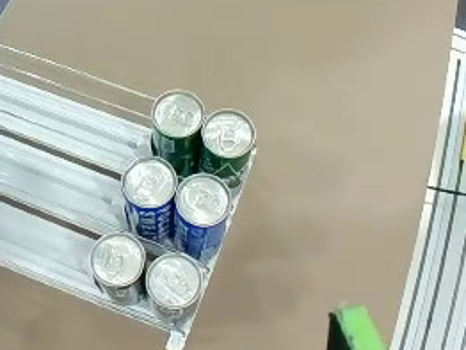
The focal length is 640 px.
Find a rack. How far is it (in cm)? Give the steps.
Position in the image: (11, 182)
Endpoints: (31, 277), (116, 83)
Span in the image = √((116 - 31)² + (277 - 83)²) = 212 px
Actual span ≈ 25.9 cm
Depth = focal length · actual span / span in the image = 640 · 25.9 / 212 = 78.2 cm
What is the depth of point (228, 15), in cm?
83.9
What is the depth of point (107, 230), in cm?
71.0
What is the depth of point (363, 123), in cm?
77.1
